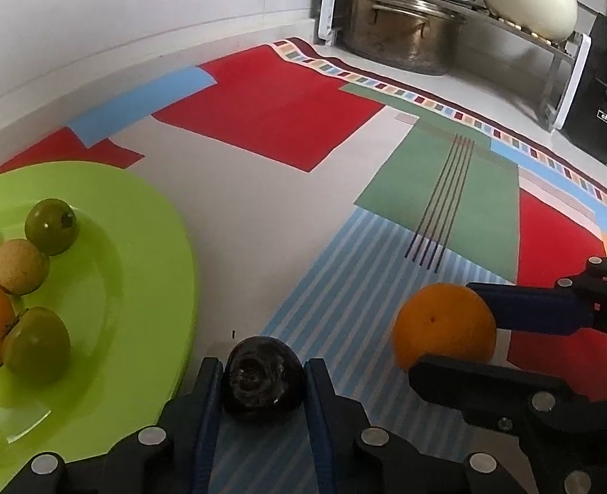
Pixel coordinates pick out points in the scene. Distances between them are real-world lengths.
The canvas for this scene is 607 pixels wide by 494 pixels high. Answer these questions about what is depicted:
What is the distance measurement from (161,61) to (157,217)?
221 mm

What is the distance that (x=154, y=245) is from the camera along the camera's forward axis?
0.490 feet

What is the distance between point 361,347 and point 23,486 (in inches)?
5.08

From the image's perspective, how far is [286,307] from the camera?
15.6 cm

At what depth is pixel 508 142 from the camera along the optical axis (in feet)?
1.141

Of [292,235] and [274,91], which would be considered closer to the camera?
[292,235]

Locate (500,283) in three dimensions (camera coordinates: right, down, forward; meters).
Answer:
(0.113, 0.018, 0.186)

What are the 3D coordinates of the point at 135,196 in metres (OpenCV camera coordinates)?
(-0.085, -0.027, 0.169)

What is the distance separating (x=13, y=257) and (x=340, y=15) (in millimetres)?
556

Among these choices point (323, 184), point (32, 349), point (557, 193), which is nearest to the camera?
point (32, 349)

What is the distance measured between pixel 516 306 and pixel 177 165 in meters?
0.209

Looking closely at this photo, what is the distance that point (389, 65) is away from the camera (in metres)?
0.491

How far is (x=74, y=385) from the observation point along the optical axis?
107 mm

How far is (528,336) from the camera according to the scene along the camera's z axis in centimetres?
16.1

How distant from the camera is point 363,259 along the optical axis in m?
0.181

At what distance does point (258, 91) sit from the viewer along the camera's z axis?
32.7 cm

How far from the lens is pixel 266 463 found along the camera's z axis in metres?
0.106

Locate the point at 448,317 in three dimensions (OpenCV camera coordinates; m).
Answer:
(0.050, 0.023, 0.116)

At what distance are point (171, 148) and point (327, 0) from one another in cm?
40.7

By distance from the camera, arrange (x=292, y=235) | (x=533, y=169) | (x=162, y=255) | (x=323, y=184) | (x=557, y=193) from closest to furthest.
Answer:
(x=162, y=255)
(x=292, y=235)
(x=323, y=184)
(x=557, y=193)
(x=533, y=169)

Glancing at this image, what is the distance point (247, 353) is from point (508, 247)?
0.185 m

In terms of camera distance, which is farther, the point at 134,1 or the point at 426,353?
the point at 134,1

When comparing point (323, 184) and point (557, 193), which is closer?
point (323, 184)
